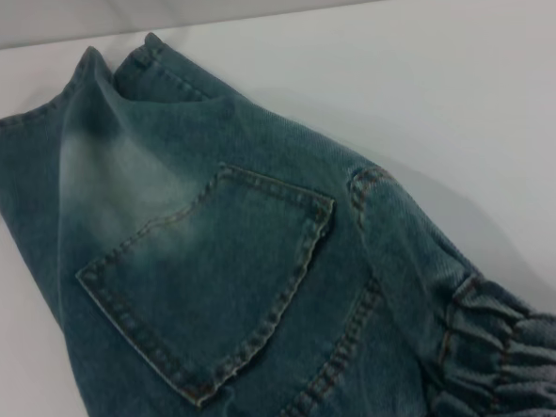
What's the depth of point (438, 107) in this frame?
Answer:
That's 12.6 in.
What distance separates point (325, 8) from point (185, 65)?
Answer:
About 4.5 in, straight-line.
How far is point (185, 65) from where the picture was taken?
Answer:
17.5 in, roughly.
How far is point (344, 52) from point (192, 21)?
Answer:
About 6.3 in.
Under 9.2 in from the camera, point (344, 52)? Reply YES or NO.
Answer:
NO
